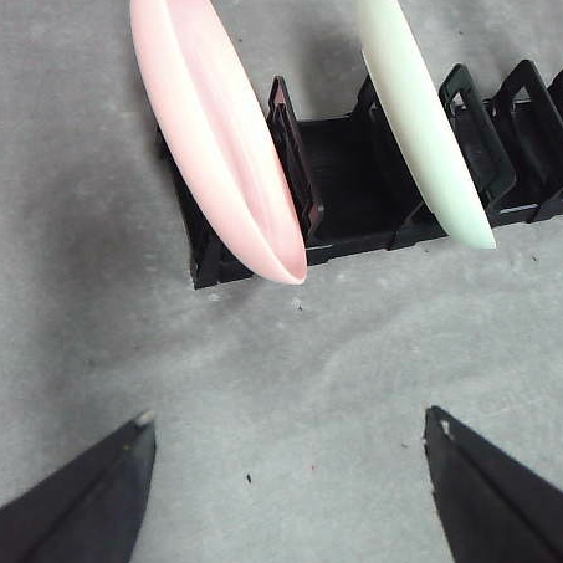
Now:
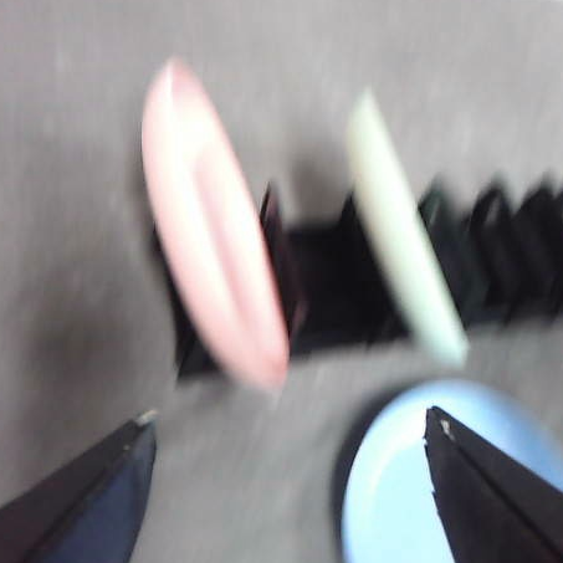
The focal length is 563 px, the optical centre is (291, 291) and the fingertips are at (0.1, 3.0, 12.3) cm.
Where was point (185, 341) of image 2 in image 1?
[199, 247]
